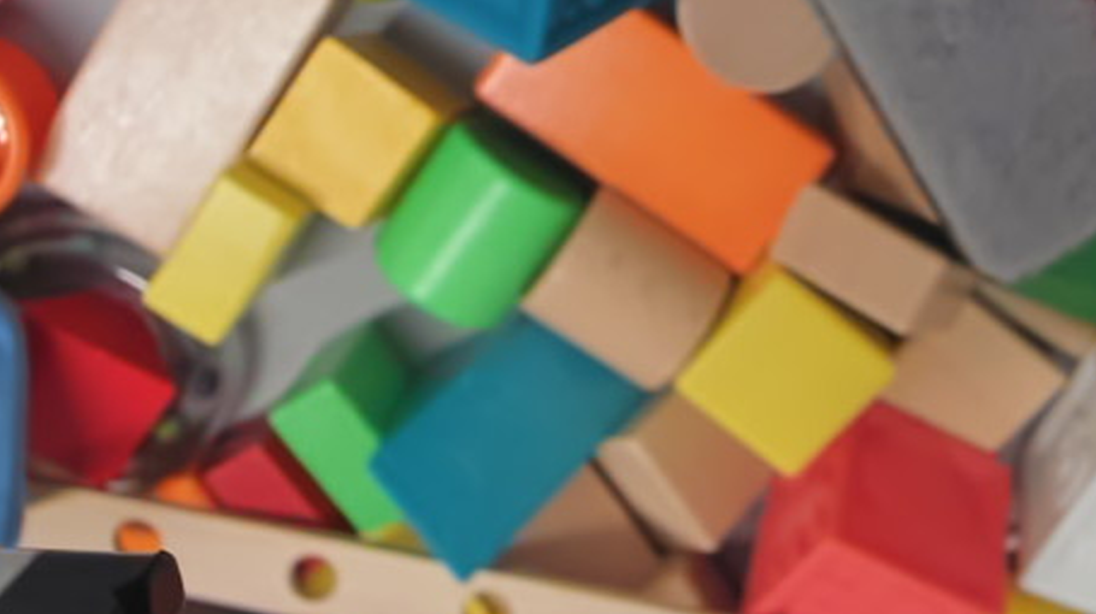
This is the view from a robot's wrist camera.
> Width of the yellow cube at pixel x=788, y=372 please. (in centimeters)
Around 4.5 centimeters
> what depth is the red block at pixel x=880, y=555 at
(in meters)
Around 0.320 meters
